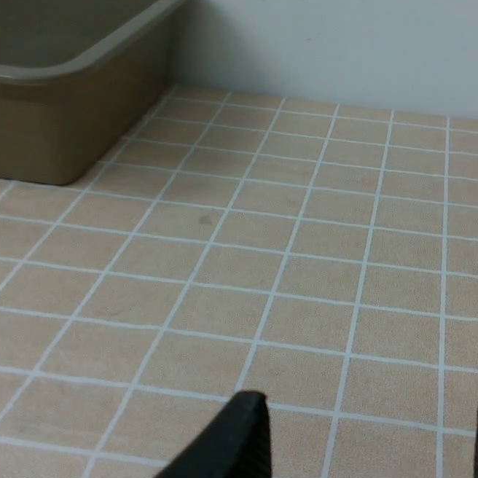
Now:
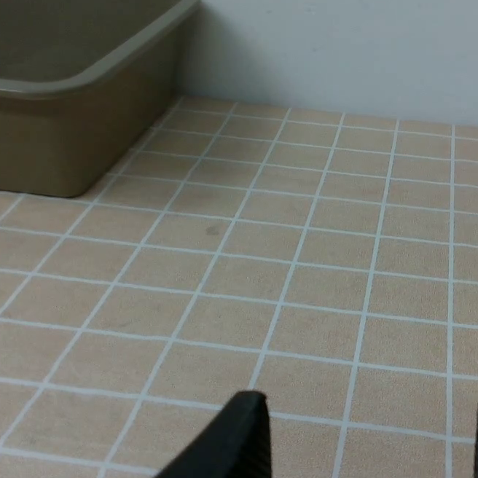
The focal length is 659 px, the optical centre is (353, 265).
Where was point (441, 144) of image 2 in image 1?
[436, 136]
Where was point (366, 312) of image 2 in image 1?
[359, 303]
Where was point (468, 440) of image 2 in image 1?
[460, 432]
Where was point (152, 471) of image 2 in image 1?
[144, 460]
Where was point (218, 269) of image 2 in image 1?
[210, 259]
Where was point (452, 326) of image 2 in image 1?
[445, 318]
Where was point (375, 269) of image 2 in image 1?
[368, 261]
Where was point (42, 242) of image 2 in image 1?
[33, 229]
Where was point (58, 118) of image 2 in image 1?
[50, 104]
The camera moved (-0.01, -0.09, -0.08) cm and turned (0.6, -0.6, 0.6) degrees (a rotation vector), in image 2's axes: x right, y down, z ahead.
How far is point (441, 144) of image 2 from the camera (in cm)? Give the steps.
Same point in image 1: (436, 136)
Lens distortion: small
Corrected for the turn = (436, 136) rotated by (-0.6, 0.6, -0.6) degrees = (442, 142)
Parallax in y = 142 − 144 = -2 px, too small to triangulate
Depth ≈ 53.9 cm
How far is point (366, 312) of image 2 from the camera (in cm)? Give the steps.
Same point in image 1: (359, 303)
Lens distortion: small
Corrected for the turn = (359, 303) rotated by (-0.6, 0.6, -0.6) degrees = (366, 310)
Parallax in y = 310 − 312 = -2 px, too small to triangulate
Depth ≈ 36.7 cm
